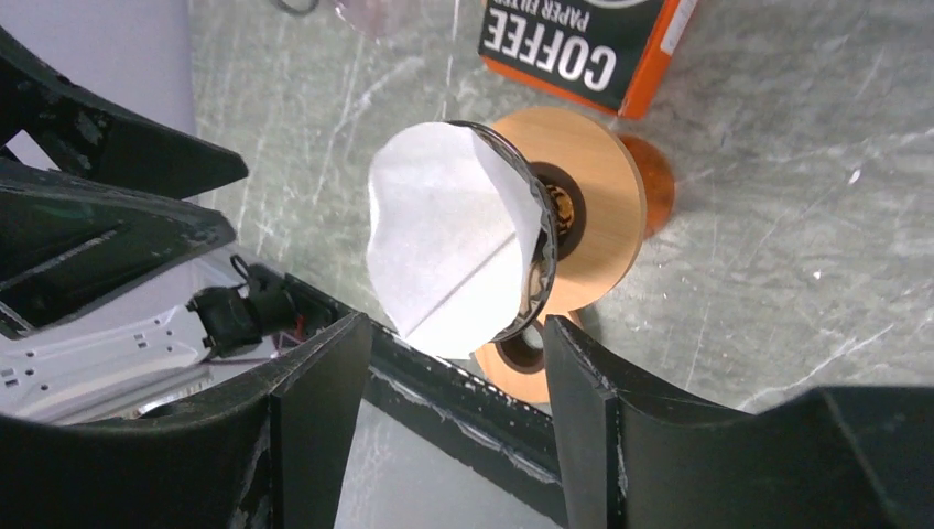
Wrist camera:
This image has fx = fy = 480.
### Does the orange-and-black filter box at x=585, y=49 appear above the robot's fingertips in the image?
yes

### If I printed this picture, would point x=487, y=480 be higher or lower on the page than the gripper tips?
lower

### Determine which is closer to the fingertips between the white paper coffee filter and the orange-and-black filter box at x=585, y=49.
the white paper coffee filter

